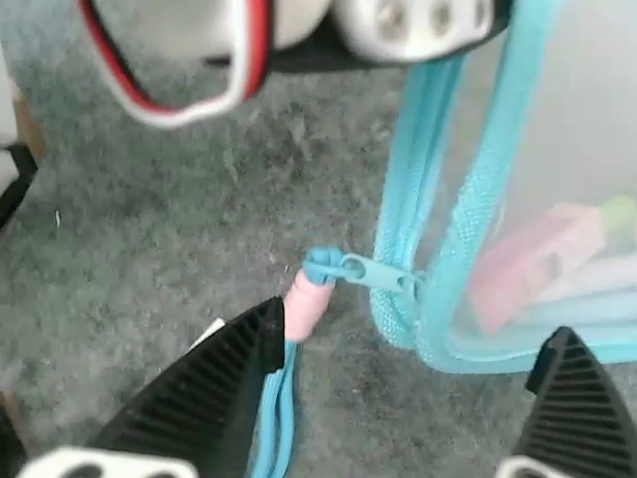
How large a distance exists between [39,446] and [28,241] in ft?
0.26

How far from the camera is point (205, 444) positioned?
0.281 feet

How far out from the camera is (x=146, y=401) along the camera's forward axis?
8.9 centimetres

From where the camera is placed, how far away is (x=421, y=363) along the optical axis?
0.20m

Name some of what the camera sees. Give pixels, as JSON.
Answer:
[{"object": "slider", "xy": [367, 271]}]

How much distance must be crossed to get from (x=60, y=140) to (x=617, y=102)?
0.24 m

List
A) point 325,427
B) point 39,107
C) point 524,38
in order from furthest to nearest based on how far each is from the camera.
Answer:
1. point 325,427
2. point 39,107
3. point 524,38

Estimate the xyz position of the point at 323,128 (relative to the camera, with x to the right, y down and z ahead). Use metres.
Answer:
(0.002, -0.045, 0.191)

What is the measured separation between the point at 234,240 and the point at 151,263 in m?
0.03

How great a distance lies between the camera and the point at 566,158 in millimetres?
206

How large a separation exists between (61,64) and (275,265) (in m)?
0.11

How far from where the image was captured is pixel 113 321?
0.609 feet

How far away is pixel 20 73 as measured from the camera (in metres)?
0.18

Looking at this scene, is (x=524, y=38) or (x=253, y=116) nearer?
(x=524, y=38)

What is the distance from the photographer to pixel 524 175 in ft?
0.67

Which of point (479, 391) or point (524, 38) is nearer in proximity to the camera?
point (524, 38)

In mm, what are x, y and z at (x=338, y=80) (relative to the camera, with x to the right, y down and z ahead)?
(8, -65, 191)

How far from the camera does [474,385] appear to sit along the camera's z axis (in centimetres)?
20.6
